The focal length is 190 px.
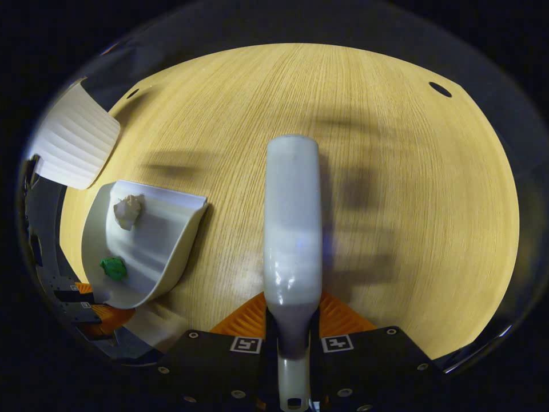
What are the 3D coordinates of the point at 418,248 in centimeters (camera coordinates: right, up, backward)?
(12.4, -4.2, -11.9)

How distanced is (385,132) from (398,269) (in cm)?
14.9

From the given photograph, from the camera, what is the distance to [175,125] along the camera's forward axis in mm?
199

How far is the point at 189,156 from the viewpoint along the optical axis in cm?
17.9

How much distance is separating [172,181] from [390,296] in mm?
246

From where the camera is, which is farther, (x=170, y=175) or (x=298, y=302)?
(x=170, y=175)

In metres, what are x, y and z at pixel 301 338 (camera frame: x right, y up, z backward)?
(0.016, -0.100, -0.091)

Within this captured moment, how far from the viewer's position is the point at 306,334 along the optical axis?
0.093 meters

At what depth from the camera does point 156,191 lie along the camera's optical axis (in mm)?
176

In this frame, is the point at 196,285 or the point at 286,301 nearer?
the point at 286,301

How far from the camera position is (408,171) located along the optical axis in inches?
5.32

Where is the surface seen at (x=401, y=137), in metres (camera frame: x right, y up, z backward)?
(0.129, 0.082, -0.143)

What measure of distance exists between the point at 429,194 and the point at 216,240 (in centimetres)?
20.4

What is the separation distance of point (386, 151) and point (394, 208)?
62 mm

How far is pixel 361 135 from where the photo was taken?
0.151 metres

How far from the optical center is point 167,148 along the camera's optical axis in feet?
0.625

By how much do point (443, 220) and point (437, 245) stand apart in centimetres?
2.8

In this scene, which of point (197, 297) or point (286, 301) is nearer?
point (286, 301)

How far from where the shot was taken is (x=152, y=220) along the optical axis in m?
0.168

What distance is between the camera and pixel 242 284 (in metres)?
0.140

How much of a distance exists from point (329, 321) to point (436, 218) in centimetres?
13.9
